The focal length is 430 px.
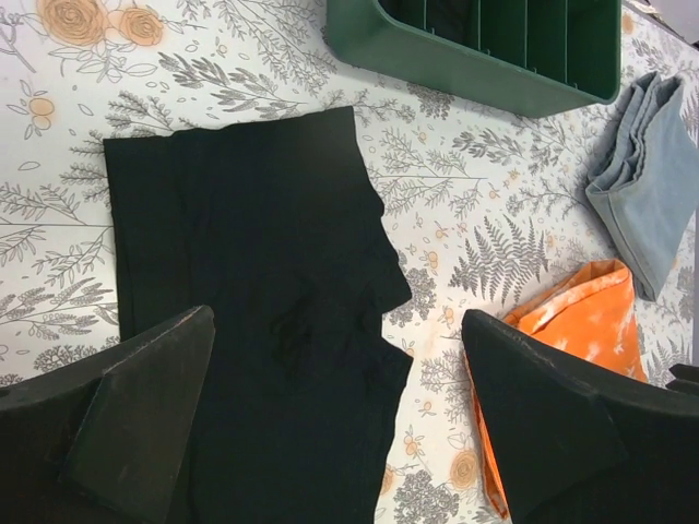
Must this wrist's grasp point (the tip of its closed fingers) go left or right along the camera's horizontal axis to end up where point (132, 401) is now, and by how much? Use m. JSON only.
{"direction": "left", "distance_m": 0.044}

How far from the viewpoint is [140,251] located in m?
0.290

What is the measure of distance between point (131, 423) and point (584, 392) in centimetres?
9.2

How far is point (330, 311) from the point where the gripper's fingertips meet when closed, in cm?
19.9

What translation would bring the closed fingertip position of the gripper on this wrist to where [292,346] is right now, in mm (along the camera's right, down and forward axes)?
(-37, 45, 184)

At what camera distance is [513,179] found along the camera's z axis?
1.566 feet

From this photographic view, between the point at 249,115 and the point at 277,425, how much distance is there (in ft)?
0.803

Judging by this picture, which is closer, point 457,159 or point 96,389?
point 96,389

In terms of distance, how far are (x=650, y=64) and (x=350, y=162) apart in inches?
21.71

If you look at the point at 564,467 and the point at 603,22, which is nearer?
the point at 564,467

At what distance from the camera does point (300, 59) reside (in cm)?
35.5

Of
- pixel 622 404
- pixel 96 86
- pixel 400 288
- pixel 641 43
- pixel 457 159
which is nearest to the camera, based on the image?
pixel 622 404

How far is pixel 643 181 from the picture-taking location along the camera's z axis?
1.643 ft

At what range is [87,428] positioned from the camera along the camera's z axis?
0.253ft

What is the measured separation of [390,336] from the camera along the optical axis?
1.297ft

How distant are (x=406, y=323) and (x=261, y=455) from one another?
171 millimetres

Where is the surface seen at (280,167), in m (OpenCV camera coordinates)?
(-0.048, -0.078, 0.341)

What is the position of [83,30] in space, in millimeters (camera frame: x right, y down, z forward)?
(-171, -157, 281)

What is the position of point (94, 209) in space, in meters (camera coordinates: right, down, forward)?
(-0.164, -0.038, 0.283)

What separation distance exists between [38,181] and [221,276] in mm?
129

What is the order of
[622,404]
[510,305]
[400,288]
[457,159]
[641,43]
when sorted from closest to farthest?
[622,404]
[400,288]
[457,159]
[510,305]
[641,43]

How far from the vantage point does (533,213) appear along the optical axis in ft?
1.615

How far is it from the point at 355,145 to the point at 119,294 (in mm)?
223

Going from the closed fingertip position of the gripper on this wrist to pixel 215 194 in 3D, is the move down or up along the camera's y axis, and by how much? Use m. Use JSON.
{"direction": "up", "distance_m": 0.070}

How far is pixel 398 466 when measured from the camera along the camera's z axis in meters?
0.399

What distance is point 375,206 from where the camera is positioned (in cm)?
38.4

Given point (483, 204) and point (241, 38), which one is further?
point (483, 204)
